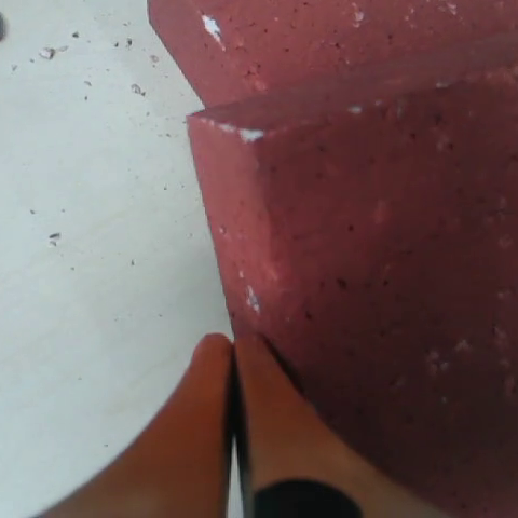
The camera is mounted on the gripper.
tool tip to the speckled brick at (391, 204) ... 5 cm
